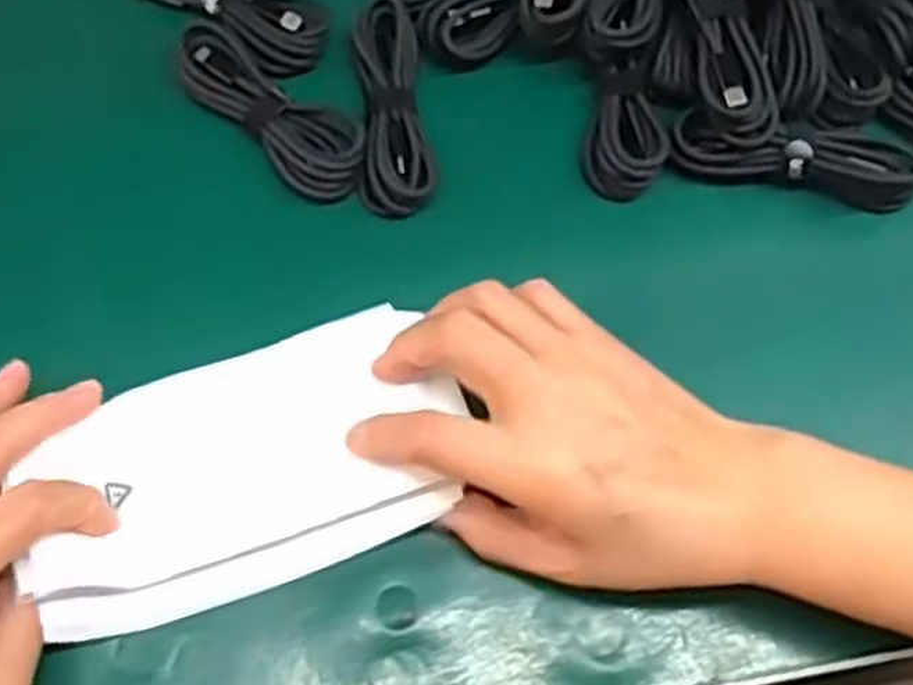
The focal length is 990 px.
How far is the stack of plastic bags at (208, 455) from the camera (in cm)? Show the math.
Edges: (13, 566), (469, 413)
Actual size ≈ 18.2 cm
Apparent size = √((469 - 13)² + (566 - 413)²) = 481 px
Distance = focal length × actual size / apparent size = 990 × 18.2 / 481 = 37.5 cm
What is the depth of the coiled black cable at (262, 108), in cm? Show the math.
Edges: (179, 52), (359, 182)
Actual size ≈ 10.2 cm
Apparent size = √((359 - 179)² + (182 - 52)²) = 222 px
Distance = focal length × actual size / apparent size = 990 × 10.2 / 222 = 45.5 cm
